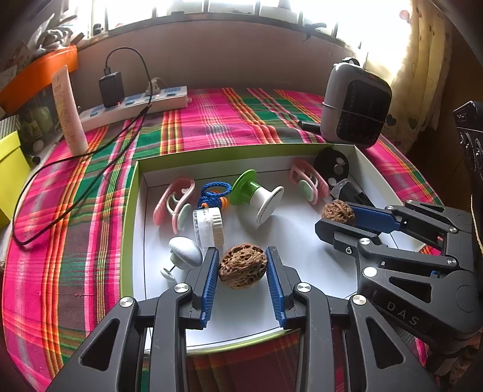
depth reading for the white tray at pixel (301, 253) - 5.4 in
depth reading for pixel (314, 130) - 10.6 in
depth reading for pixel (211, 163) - 6.5 in
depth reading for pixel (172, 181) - 5.9 in
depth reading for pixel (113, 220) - 5.6 in
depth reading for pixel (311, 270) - 5.1 in
